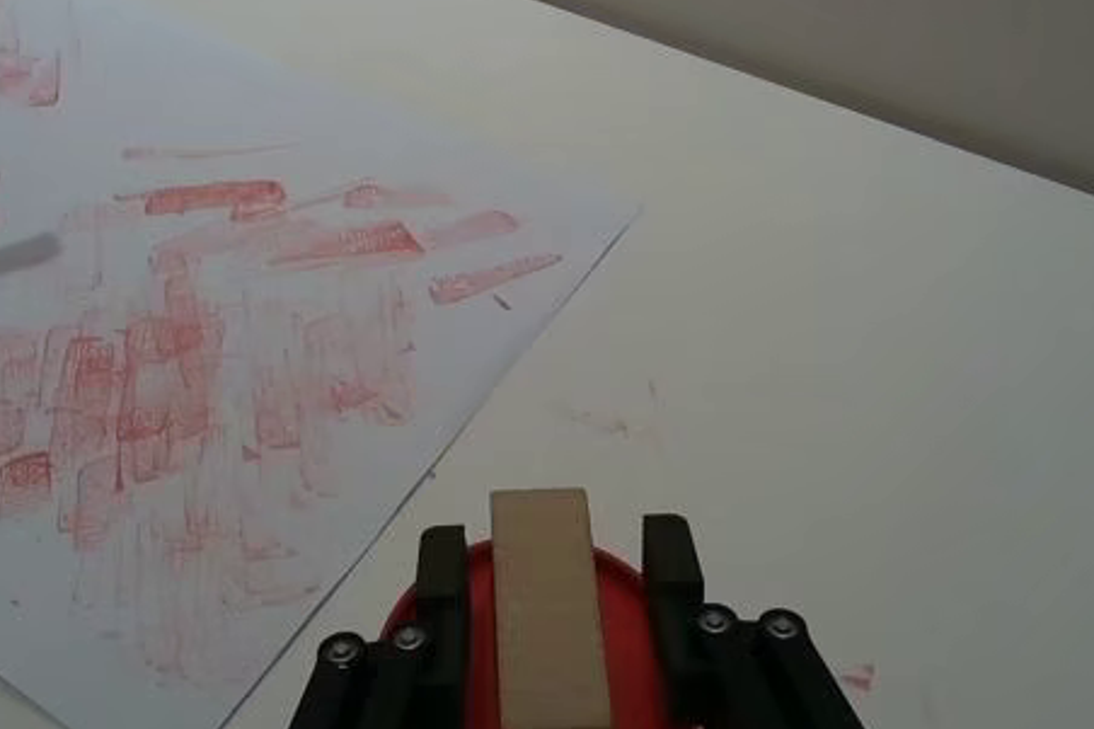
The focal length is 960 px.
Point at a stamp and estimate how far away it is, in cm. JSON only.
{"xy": [548, 616], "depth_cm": 14.4}
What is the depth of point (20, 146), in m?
0.302
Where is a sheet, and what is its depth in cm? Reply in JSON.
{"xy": [194, 359], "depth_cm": 24.8}
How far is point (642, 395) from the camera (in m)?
0.252
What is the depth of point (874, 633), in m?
0.210
